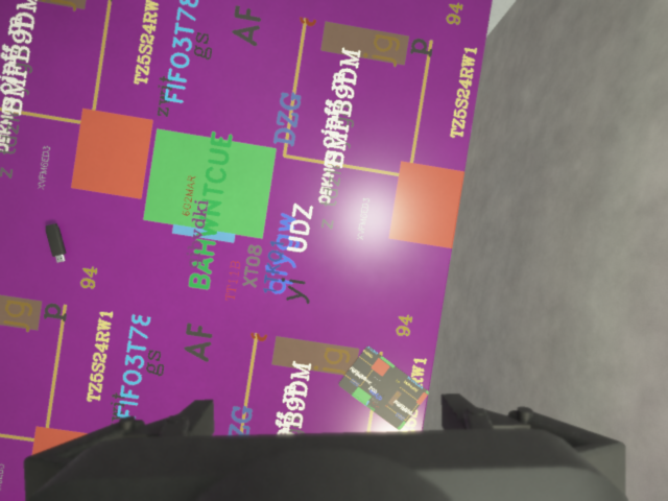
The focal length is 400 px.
How far does the TCP still need to travel forward to reach the level of the card?

11.2 inches

Would you say the end effector should go up or down, in its camera view, to point directly at the plug?

up

gripper-frame offset to the spot at pixel (333, 269)?

right 0.2 inches, then up 1.2 inches, then forward 11.2 inches

By how much, and which way, is the plug off to the side of the gripper?

left 11.2 inches

Left/right offset of the card with respect to the end effector?

right 2.3 inches

how much do we shift the wrist sideways to center the fingers on the spot at pixel (5, 335)

left 13.5 inches

How far sideways must you move the gripper to be aligned with the spot at pixel (257, 333)?

left 3.1 inches

